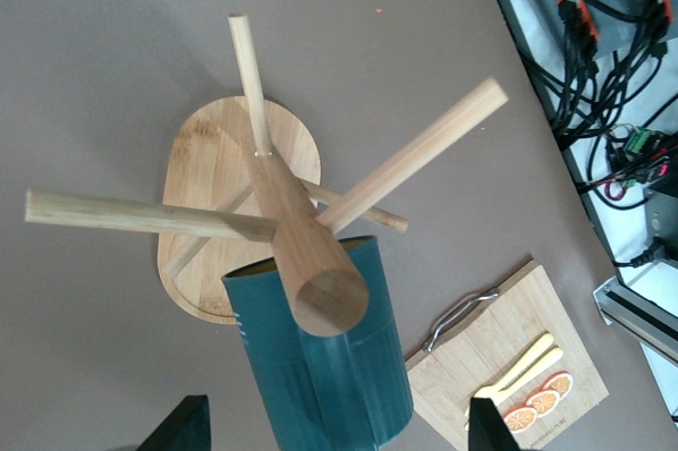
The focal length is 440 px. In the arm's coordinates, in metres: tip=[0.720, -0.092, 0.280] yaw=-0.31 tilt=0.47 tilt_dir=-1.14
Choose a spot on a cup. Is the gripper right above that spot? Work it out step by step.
Cup: at (330, 376)
Spot straight below the gripper: (329, 398)
Offset right in the image ≈ 0.002 m
Offset up in the image ≈ 0.010 m
Image right, in the arm's axes = (cos(yaw), sin(yaw)) = (cos(-0.31), sin(-0.31)) = (0.952, -0.305)
Image up, in the arm's axes = (-sin(yaw), cos(yaw)) = (0.305, 0.952)
Move = offset right * image right + offset up * image up = 0.002 * (0.952, -0.305) + 0.010 * (0.305, 0.952) = (0.005, 0.009) m
Target = tip + move = (0.720, -0.092) + (0.005, 0.009) = (0.725, -0.083) m
Distance to move = sqrt(0.005^2 + 0.009^2) = 0.010 m
Lined up (within 0.02 m)? 0.010 < 0.02, so yes
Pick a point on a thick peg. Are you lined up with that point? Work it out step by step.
Thick peg: at (312, 263)
Spot straight below the gripper: (329, 398)
Offset right in the image ≈ -0.005 m
Offset up in the image ≈ 0.069 m
Image right, in the arm's axes = (cos(yaw), sin(yaw)) = (cos(-0.31), sin(-0.31)) = (0.952, -0.305)
Image up, in the arm's axes = (-sin(yaw), cos(yaw)) = (0.305, 0.952)
Move = offset right * image right + offset up * image up = -0.005 * (0.952, -0.305) + 0.069 * (0.305, 0.952) = (0.016, 0.067) m
Target = tip + move = (0.720, -0.092) + (0.016, 0.067) = (0.736, -0.025) m
Distance to move = sqrt(0.016^2 + 0.067^2) = 0.069 m
Lined up (within 0.02 m)? 0.069 >= 0.02, so no
